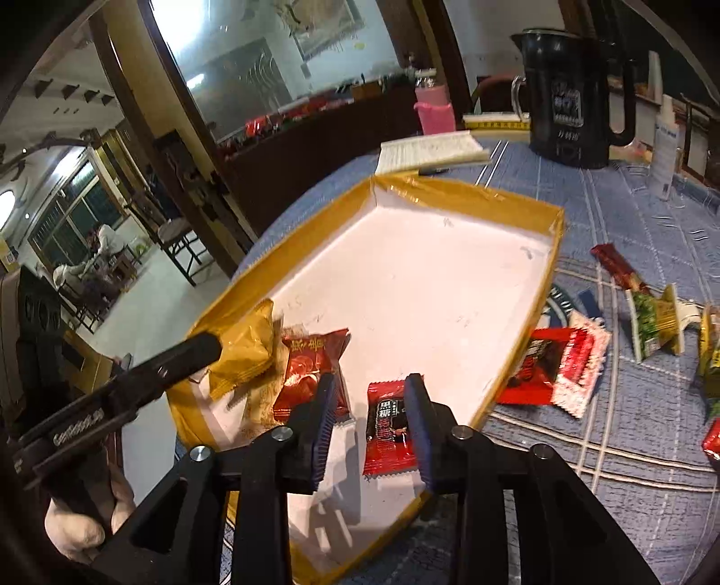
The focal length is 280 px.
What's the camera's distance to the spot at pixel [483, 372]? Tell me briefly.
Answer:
Approximately 16.4 centimeters.
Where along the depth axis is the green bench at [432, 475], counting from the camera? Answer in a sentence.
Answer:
No green bench in view, so I can't say.
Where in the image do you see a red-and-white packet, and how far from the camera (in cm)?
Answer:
[582, 364], 13.4 centimeters
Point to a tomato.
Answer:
I can't spot any tomato.
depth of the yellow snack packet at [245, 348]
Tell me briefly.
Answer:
Somewhere near 18.4 centimeters.
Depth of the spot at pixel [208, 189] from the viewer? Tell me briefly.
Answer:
Approximately 104.2 centimeters.
